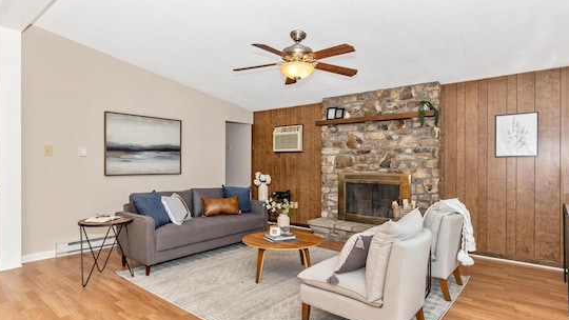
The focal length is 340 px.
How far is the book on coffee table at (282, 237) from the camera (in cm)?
370.3
